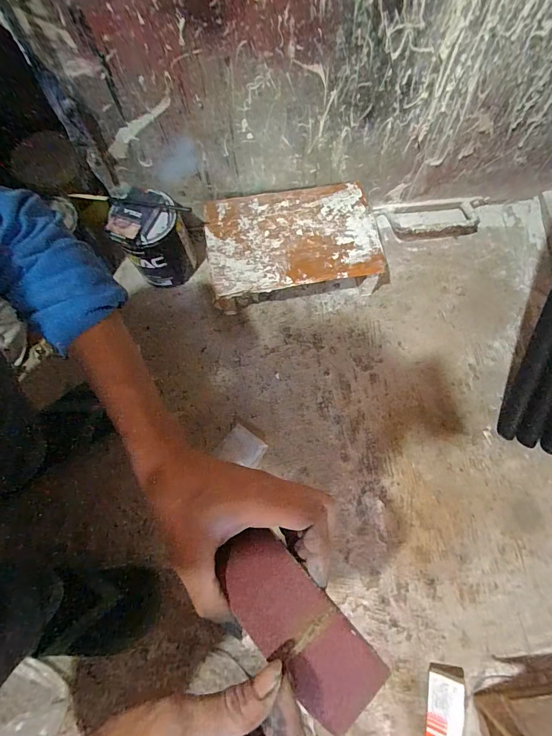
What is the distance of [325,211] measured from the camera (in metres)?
0.595

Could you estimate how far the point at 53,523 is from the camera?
51.8 cm

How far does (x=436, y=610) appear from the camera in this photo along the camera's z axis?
1.616 ft

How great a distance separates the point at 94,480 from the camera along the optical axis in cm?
55.1

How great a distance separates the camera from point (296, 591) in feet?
0.732

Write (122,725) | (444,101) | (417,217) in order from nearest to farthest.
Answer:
(122,725) < (444,101) < (417,217)

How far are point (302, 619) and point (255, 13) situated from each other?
56.6 centimetres

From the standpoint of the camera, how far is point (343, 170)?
59.4cm

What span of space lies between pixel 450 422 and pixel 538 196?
18.40 inches

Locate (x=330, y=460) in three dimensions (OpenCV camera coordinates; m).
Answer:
(0.084, 0.144, 0.563)

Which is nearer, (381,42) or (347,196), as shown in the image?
(381,42)

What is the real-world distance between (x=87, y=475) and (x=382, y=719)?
51.2 cm

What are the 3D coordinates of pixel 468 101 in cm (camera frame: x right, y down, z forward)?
(26.8, -37.1, 50.5)

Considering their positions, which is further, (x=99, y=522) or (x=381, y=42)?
(x=99, y=522)

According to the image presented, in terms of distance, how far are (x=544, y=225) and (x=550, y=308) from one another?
0.315 meters

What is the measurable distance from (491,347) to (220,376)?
1.512 feet

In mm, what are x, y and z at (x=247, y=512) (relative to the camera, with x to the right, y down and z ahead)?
(-18, 90, 225)

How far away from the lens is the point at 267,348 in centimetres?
62.8

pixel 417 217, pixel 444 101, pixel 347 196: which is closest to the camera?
pixel 444 101

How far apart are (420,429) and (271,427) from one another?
235 mm

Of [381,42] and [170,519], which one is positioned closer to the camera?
[170,519]

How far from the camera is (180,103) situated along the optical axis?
0.470 metres

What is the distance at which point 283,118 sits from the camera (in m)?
0.505
